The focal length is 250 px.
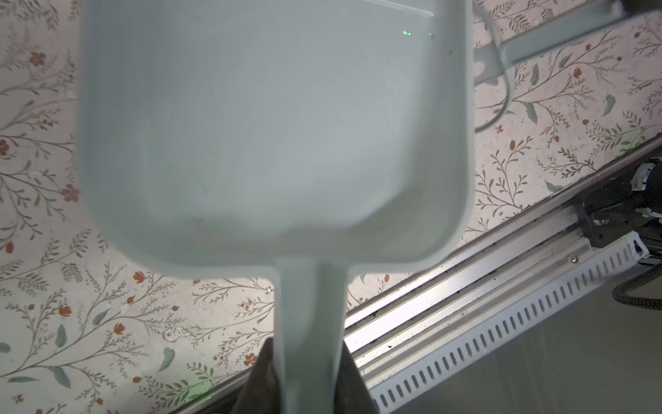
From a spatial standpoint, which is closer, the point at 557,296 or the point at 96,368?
the point at 96,368

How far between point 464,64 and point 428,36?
0.85 inches

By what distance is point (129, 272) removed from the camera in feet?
0.799

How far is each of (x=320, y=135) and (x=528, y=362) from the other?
423 mm

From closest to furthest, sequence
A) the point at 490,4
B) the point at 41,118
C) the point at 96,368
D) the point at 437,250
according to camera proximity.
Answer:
the point at 437,250 < the point at 41,118 < the point at 96,368 < the point at 490,4

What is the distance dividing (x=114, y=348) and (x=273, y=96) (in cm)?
32.0

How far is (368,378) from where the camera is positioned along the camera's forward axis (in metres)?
0.306

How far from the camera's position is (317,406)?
0.073m

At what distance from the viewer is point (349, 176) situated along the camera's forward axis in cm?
10.0

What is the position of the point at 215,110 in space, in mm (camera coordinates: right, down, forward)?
(-42, -33, 86)

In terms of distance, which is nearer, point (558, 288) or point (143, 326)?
point (143, 326)

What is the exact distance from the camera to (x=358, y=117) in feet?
0.328

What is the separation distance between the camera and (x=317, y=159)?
96 millimetres

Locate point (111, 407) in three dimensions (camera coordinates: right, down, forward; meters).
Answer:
(-0.242, 0.209, 0.245)

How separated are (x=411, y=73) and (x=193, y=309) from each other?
0.288 metres

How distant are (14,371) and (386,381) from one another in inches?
16.29

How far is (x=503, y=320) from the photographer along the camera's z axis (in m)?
0.341

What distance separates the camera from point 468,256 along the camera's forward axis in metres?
0.328

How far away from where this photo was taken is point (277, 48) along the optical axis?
0.299 feet

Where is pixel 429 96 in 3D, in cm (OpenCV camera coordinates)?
(3.9, -4.1, 10.5)

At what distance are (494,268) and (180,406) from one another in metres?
0.418

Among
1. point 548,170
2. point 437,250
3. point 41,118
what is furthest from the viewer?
point 548,170

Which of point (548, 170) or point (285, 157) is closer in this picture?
point (285, 157)
